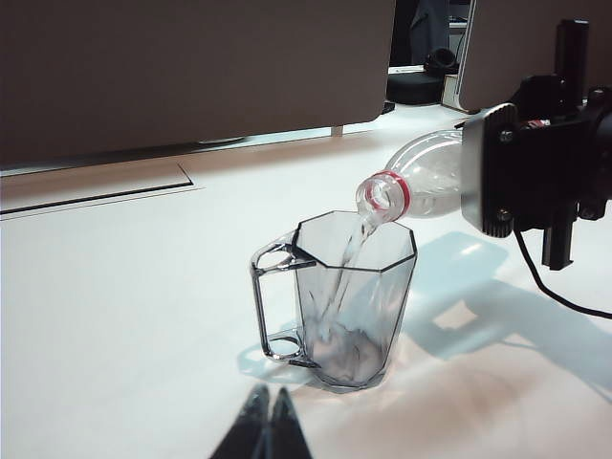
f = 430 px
In the direction the gripper is pointing, how far off is the bottle @ (417,185)? Use a full sentence.
Moving straight along its axis, the tool tip reaches the level of the bottle @ (417,185) after 20.1cm.
Compute the distance along the gripper's forward axis from the finger tips to the mug @ (354,276). Use a full sentence.
Along the gripper's pointing direction, the mug @ (354,276) lies ahead of the fingertips by 14.5cm.
If I wanted my jaws lined up with the bottle @ (417,185), how far would I slide sideways? Use a full sentence.
Taken left-right from the claw, the bottle @ (417,185) is located 7.6cm to the right.
